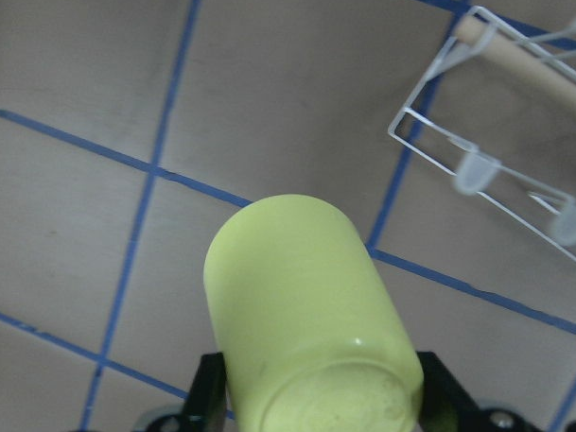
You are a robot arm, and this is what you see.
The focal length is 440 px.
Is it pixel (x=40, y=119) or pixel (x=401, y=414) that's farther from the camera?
pixel (x=40, y=119)
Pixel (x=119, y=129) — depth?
0.485 m
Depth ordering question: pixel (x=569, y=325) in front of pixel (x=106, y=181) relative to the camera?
yes
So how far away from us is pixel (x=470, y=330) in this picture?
0.438 m
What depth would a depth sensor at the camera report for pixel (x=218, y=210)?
0.476 m
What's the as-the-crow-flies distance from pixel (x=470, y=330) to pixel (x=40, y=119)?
0.523 m
